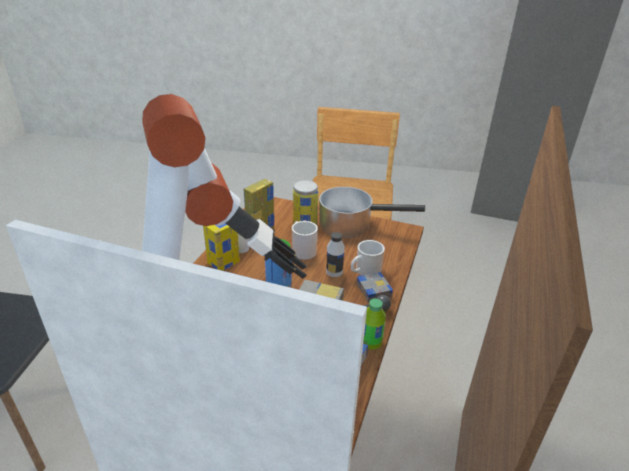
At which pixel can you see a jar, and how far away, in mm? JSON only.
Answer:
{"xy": [305, 202], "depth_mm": 1571}

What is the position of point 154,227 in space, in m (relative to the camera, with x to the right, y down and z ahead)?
(-0.327, -0.017, 1.035)

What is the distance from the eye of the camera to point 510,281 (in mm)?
1434

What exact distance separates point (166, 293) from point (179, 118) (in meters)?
0.319

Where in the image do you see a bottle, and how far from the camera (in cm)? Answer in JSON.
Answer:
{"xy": [335, 255], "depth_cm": 140.2}

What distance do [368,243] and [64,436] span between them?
1439 mm

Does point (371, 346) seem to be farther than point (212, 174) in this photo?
Yes

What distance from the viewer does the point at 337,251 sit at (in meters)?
1.395

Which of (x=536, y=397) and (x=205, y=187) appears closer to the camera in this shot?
(x=536, y=397)

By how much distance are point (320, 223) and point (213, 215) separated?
1.974ft

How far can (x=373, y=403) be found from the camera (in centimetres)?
211.6

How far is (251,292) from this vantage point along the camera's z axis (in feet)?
2.435

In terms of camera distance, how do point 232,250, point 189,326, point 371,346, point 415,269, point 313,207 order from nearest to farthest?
point 189,326, point 371,346, point 232,250, point 313,207, point 415,269

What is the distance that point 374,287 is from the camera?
1366 millimetres

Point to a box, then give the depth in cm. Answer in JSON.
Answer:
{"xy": [373, 286], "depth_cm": 137.2}

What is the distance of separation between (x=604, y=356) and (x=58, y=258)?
2390mm

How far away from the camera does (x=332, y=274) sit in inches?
56.73

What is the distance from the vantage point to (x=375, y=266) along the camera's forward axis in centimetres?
142.6

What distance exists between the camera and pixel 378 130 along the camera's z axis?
2612mm

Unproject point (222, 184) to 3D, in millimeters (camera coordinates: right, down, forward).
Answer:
(-196, -110, 1082)
